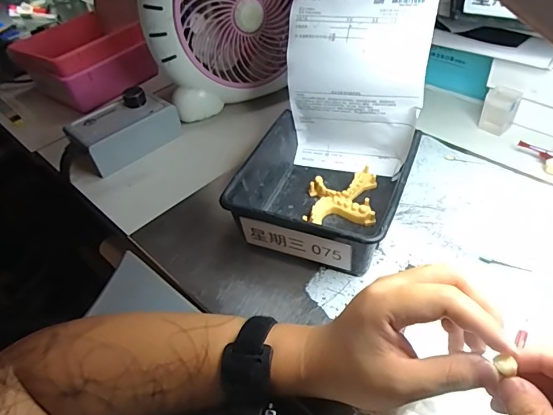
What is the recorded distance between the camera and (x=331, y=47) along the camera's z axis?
1.478 feet

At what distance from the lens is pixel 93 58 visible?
67.0 cm

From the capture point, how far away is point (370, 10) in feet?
1.420

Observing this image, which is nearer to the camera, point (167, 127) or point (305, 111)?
point (305, 111)

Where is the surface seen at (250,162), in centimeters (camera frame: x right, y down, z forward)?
(-2.8, -4.7, 44.9)

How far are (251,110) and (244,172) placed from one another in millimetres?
263

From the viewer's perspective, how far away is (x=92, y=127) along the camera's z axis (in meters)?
0.586

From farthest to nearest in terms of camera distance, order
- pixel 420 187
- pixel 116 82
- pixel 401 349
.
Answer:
pixel 116 82 → pixel 420 187 → pixel 401 349

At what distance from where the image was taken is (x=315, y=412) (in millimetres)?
346

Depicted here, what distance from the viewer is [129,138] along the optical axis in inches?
22.62

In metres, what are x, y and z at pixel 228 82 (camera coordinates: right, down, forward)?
(-0.068, -0.178, 0.615)

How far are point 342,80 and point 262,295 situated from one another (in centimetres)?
24.5

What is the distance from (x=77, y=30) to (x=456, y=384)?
77.5cm

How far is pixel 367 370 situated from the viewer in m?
0.248

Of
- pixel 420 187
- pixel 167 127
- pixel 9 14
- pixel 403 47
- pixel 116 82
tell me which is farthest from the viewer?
pixel 9 14

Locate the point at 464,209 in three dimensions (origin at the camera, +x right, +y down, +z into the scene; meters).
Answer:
(0.207, 0.003, 0.455)

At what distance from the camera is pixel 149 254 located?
0.454m

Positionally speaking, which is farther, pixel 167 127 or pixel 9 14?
pixel 9 14

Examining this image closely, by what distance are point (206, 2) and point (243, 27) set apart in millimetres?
57

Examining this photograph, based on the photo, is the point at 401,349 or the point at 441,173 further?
the point at 441,173

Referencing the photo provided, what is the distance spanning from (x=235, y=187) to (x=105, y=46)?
0.415 m

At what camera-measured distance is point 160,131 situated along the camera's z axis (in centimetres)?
60.6
